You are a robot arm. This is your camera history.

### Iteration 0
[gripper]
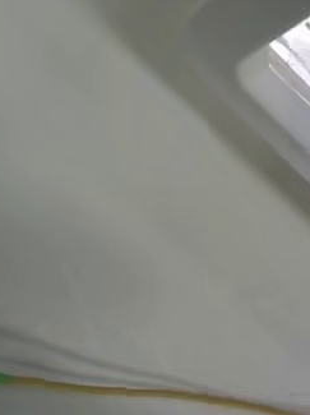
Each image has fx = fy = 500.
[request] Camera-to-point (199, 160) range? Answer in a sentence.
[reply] The z-distance from the camera to point (199, 160) is 19.7 cm.

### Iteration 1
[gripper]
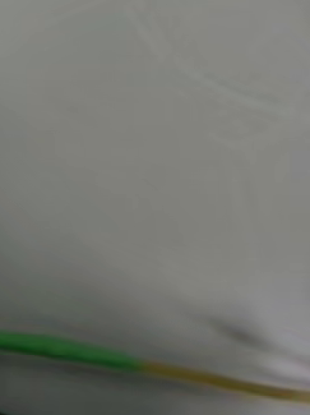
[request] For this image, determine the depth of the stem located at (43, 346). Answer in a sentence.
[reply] Measured from the camera, the stem located at (43, 346) is 12.9 cm away.
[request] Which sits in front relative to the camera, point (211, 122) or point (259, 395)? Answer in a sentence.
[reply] Looking at point (211, 122) and point (259, 395), the camera sits closer to point (211, 122).
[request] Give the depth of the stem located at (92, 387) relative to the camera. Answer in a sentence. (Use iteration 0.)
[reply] The stem located at (92, 387) appears at a camera distance of 22.3 cm.
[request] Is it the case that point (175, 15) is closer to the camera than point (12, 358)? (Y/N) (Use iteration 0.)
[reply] Y.

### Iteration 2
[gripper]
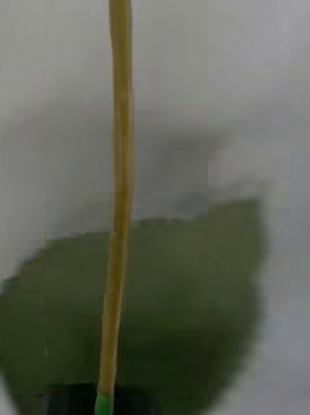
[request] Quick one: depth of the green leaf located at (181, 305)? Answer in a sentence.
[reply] The camera depth at the green leaf located at (181, 305) is 20.3 cm.
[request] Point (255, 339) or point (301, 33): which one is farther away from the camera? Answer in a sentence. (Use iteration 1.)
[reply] In terms of distance to the camera, between point (255, 339) and point (301, 33) the larger belongs to point (255, 339).
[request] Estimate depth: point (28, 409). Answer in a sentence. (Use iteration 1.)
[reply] In camera coordinates, point (28, 409) has a depth of 13.4 cm.
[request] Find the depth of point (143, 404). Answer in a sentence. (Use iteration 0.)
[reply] The distance from the camera to point (143, 404) is 22.8 cm.
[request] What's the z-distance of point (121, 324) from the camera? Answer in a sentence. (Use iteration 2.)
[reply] The distance between the lens and point (121, 324) is 20.4 cm.
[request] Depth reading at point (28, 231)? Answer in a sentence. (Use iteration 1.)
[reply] Point (28, 231) appears at a camera distance of 12.0 cm.
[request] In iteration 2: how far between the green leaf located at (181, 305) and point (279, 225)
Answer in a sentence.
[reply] In the real scene, the green leaf located at (181, 305) and point (279, 225) are separated by 5.1 cm, point to point.
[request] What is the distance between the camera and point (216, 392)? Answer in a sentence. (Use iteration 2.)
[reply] In camera coordinates, point (216, 392) has a depth of 23.7 cm.
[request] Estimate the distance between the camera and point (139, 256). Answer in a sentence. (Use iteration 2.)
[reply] Seen from the camera, point (139, 256) lies at a depth of 18.6 cm.
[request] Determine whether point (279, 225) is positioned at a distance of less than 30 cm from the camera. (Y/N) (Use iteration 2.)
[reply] Y.
